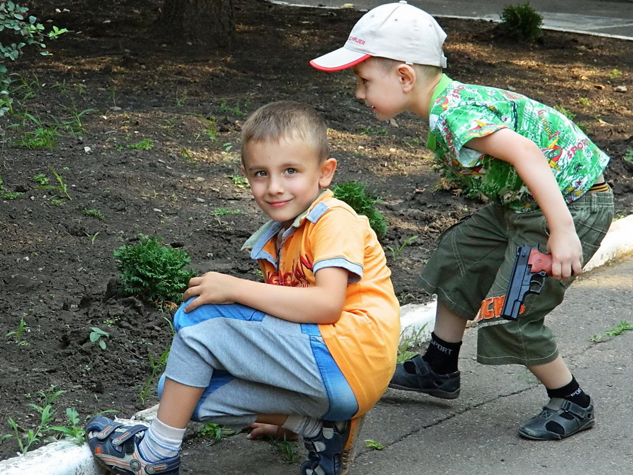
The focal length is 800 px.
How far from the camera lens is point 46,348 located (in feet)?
10.6

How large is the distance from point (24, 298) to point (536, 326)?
7.32 ft

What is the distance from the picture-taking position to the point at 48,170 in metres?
4.94

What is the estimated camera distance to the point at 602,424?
3.08 meters

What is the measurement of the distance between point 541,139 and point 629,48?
829 centimetres

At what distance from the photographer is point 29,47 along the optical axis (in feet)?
26.7

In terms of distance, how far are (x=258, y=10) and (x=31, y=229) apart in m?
7.81

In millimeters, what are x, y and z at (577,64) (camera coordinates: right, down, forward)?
(2960, -1956, 9070)

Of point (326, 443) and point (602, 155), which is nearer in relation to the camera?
point (326, 443)

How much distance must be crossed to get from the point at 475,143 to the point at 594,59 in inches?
296

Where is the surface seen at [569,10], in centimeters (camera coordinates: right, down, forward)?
(438, -393, 1388)

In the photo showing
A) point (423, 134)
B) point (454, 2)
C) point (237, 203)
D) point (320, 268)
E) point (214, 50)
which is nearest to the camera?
point (320, 268)

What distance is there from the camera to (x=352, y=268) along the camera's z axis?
2389 millimetres

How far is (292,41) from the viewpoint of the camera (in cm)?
931

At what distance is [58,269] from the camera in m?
3.90

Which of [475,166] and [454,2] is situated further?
[454,2]

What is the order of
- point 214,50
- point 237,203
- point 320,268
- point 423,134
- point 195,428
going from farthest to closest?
1. point 214,50
2. point 423,134
3. point 237,203
4. point 195,428
5. point 320,268

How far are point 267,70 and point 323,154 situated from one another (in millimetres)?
5444

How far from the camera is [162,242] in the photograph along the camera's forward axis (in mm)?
4285

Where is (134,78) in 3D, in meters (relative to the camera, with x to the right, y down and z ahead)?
(-1.62, -1.41, 7.12)

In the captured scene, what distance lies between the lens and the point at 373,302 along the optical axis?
100 inches

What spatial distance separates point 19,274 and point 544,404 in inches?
96.9

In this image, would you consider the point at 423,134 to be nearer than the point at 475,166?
No
